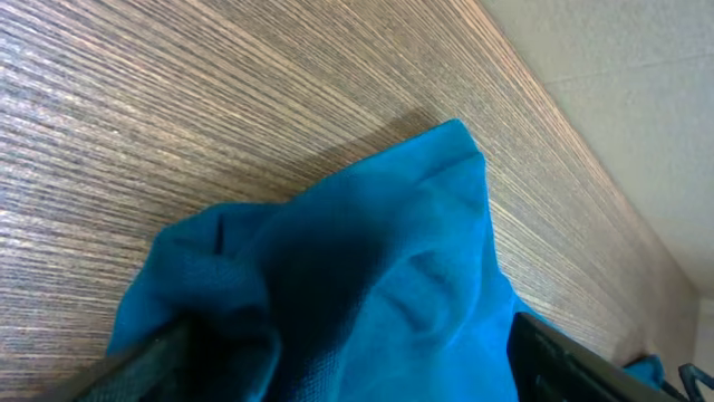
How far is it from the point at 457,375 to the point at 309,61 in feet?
0.55

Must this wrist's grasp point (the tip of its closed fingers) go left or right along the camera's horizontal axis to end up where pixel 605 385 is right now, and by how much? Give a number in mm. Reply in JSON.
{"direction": "right", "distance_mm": 43}

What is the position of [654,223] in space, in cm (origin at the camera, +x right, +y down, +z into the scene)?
(35.2, 2.6, 42.6)

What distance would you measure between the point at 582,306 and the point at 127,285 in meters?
0.34

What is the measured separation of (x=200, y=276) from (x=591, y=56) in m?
0.24

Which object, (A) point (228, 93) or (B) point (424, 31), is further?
(B) point (424, 31)

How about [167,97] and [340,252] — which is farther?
[340,252]

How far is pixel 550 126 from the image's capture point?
0.848 ft

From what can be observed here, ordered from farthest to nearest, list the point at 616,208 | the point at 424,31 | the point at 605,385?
1. the point at 616,208
2. the point at 424,31
3. the point at 605,385

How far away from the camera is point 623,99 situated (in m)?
0.24

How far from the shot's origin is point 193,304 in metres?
0.10

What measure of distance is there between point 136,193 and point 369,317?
0.09 metres

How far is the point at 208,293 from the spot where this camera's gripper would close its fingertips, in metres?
0.04

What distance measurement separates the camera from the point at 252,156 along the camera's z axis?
0.399 feet

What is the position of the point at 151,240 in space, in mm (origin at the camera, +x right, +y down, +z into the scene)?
(-59, 11, 103)

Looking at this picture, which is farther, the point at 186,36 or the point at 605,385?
the point at 186,36

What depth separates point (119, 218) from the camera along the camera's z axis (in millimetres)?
98

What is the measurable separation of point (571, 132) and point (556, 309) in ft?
0.45

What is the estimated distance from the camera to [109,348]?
0.10 m

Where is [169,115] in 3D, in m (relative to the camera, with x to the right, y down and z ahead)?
(-0.055, -0.025, 0.105)

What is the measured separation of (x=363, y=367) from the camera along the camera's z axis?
0.14m

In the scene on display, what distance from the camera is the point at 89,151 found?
9.4 centimetres

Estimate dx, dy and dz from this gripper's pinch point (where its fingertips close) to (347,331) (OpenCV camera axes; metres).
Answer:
(-0.003, 0.010, 0.028)

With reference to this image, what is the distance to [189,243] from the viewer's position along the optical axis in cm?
10.7

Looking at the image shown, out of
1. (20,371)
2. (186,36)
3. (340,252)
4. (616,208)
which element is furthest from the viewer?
(616,208)

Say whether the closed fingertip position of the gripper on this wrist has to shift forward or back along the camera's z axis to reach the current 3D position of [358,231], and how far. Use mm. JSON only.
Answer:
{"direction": "forward", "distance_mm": 43}

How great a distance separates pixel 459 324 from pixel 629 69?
18.0 cm
